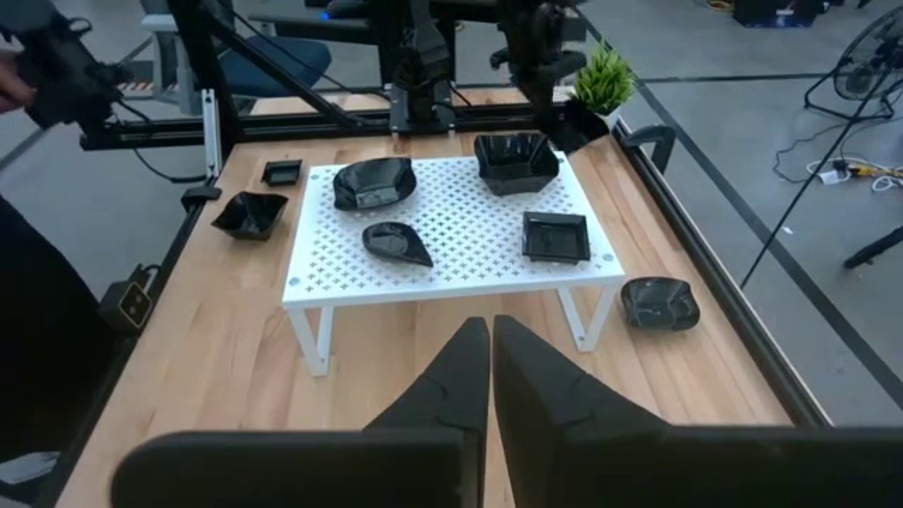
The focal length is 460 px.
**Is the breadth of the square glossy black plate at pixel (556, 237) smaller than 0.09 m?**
Yes

